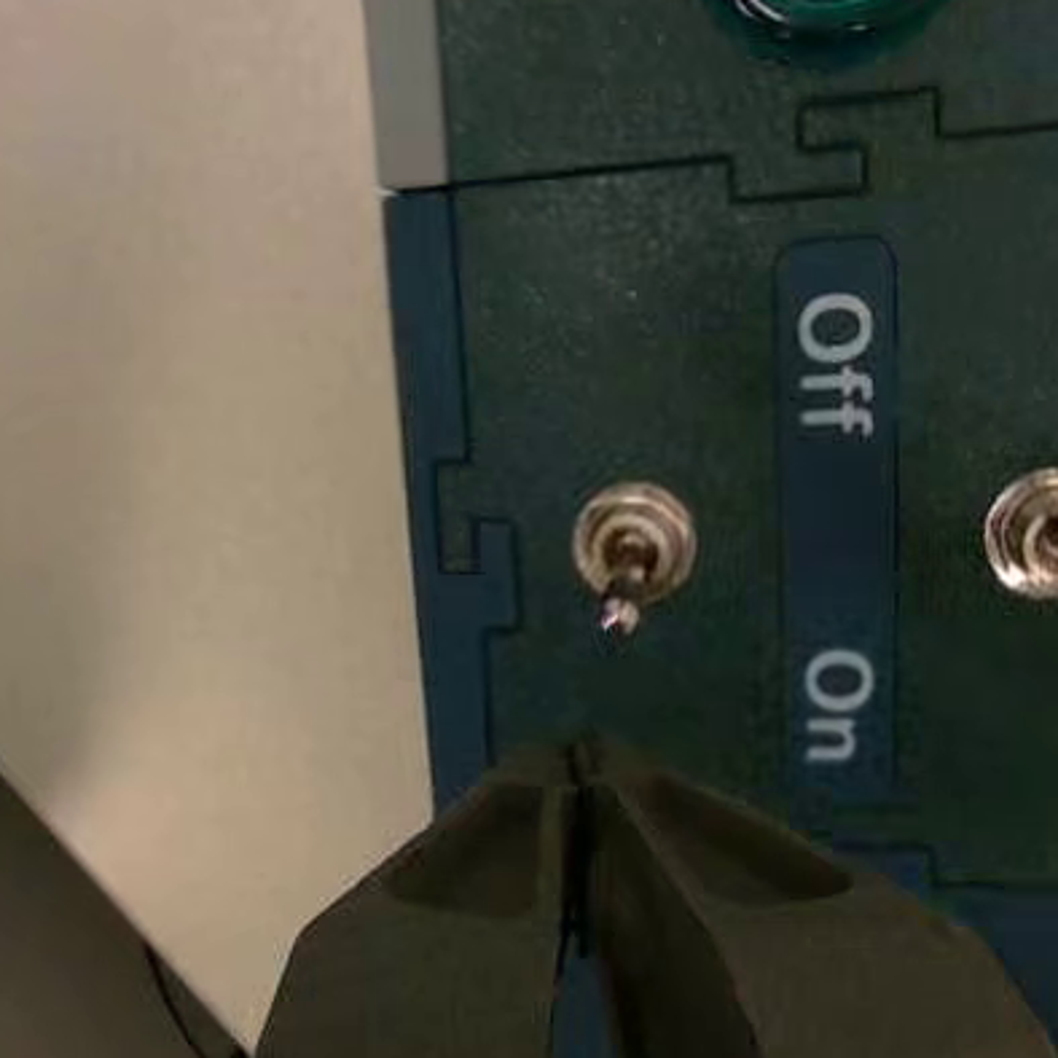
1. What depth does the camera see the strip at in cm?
15.8
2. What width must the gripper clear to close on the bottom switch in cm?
1.8
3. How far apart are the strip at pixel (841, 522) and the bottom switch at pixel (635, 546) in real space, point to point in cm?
2.9
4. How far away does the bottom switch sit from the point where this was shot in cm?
16.3
